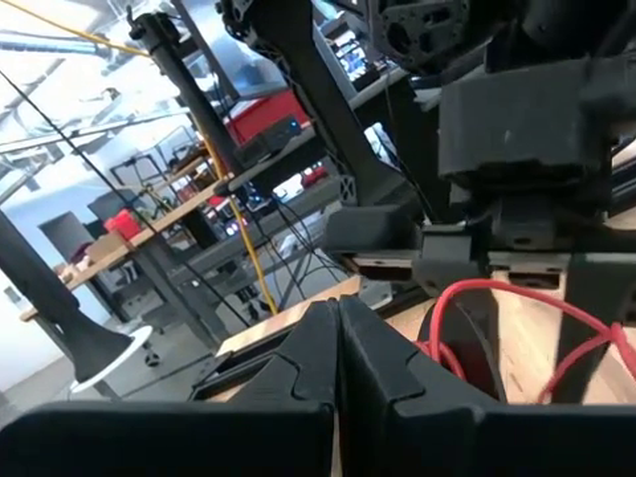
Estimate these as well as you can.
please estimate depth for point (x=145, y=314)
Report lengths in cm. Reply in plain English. Measured from the camera, point (x=145, y=314) is 347.9 cm away.
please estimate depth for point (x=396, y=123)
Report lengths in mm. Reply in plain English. The distance between the lens and point (x=396, y=123) is 873 mm.
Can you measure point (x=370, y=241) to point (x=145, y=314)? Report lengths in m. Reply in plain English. The vector from point (x=370, y=241) to point (x=145, y=314) has a length of 3.638 m.
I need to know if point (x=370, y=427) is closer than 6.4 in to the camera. yes
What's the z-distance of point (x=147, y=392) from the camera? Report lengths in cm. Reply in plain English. Along the camera's viewing axis, point (x=147, y=392) is 313.9 cm out.
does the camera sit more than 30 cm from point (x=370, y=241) no
